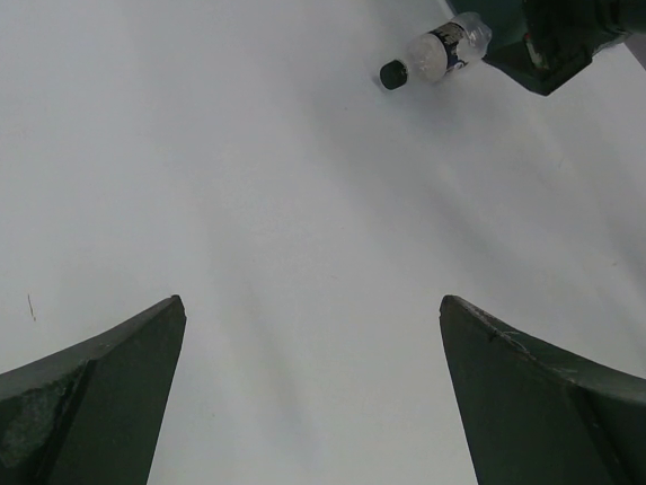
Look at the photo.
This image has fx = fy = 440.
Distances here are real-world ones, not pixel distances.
Based on this photo, what's the distance between the point at (472,387) and the point at (241,175)?
377 millimetres
Using depth, how far is the point at (449,138) from the point at (374,294)?
228 millimetres
quick q: the point at (610,144) under 1000 millimetres from the cam?
yes
what's the real distance the point at (610,144) to the point at (335,61)
380 millimetres
